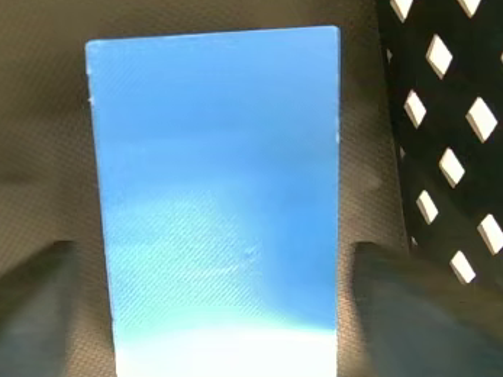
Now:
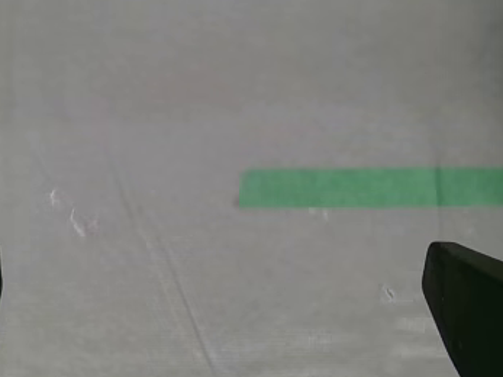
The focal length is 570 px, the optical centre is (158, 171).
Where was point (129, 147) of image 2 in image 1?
out of view
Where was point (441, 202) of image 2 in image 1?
out of view
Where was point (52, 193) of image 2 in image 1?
out of view
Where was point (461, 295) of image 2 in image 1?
on the gripper
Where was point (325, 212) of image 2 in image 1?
out of view
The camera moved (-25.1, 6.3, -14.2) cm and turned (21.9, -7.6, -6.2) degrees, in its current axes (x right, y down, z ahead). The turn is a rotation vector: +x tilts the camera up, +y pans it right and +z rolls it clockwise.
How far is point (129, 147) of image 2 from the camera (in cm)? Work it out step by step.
Same point in image 1: out of view, so can't triangulate
Depth by eye ≈ 27.6 cm
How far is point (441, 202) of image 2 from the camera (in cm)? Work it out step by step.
Same point in image 1: out of view, so can't triangulate
Depth by eye ≈ 26.8 cm
